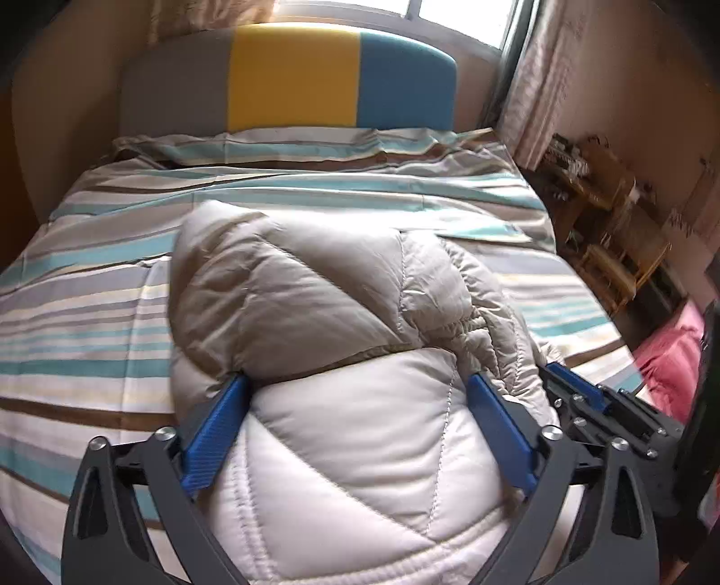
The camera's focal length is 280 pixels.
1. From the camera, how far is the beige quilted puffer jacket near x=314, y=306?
approximately 10.7 cm
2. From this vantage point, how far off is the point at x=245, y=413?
approximately 10.0 cm
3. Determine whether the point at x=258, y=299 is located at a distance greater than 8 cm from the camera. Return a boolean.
true
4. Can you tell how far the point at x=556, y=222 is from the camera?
approximately 117.0 cm
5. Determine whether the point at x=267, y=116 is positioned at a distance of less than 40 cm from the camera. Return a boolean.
false
